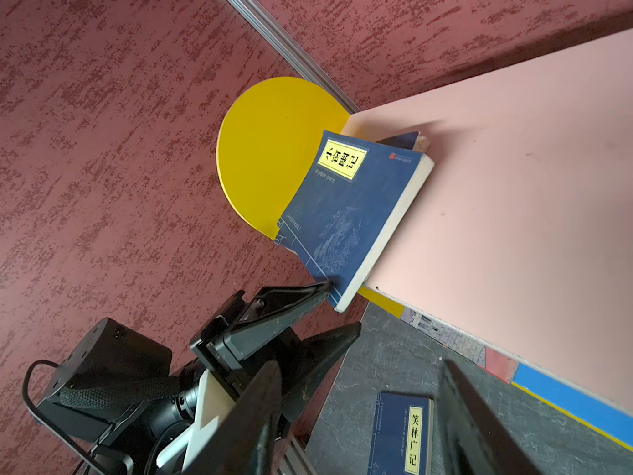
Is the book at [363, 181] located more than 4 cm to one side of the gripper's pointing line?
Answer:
no
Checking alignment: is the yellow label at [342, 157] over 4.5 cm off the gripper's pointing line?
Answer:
no
